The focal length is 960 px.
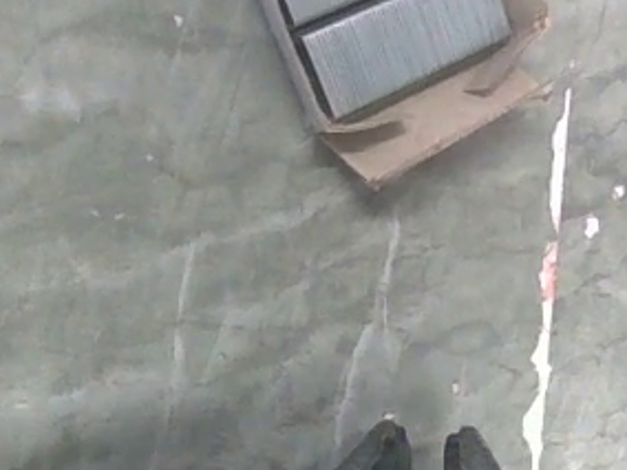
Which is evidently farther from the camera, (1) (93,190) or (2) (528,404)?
(2) (528,404)

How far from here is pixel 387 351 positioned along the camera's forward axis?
155 millimetres

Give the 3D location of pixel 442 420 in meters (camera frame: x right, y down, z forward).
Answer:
(0.022, 0.032, 0.161)

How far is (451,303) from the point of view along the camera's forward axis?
0.16 meters

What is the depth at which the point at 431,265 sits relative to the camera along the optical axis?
0.16 meters

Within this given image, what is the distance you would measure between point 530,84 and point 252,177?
0.05m

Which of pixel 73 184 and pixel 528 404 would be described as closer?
pixel 73 184

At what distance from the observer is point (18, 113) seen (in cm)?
13.0

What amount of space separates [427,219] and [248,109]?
0.04 m

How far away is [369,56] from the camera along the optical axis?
0.14 meters

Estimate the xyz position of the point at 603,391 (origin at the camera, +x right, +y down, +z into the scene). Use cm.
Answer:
(5.6, 3.0, 17.6)

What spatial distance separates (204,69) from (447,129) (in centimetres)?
3.7

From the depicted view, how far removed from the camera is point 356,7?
14.3cm

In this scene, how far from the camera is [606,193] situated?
0.17 metres

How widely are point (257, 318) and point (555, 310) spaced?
5.7 centimetres

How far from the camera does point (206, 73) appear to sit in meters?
0.14

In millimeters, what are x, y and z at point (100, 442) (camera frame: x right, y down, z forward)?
(-29, 29, 137)

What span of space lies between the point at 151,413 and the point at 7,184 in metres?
0.04

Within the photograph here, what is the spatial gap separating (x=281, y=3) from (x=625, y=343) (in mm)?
92

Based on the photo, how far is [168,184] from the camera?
0.14 m
